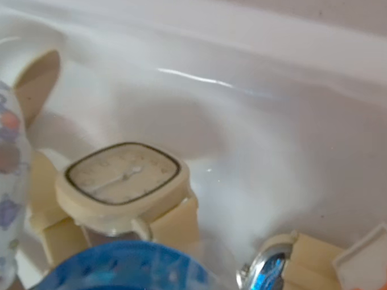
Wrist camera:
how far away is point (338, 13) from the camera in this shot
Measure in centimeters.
10.3
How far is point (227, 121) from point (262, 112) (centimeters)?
1.2
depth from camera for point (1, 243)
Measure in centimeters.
12.1
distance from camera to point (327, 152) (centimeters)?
11.1
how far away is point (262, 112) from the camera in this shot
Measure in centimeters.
11.6
